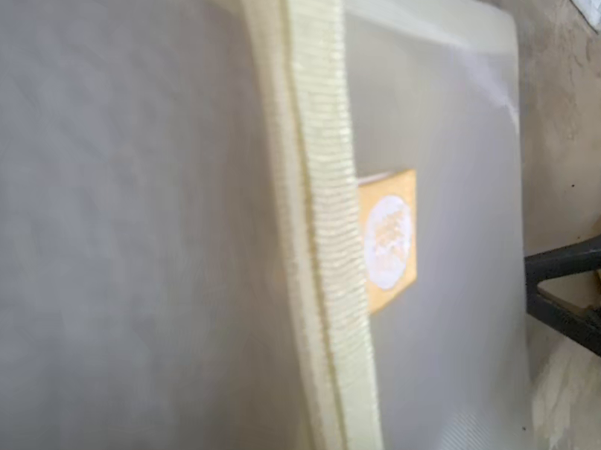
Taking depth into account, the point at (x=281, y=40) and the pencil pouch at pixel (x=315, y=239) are 2.4 cm apart.
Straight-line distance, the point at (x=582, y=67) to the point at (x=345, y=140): 31.9 cm.
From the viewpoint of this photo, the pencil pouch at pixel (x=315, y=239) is 7.0 cm away.
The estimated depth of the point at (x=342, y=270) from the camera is 7.2 cm.
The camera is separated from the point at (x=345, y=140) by 7.0 cm.
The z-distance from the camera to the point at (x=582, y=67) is 31.3 cm.
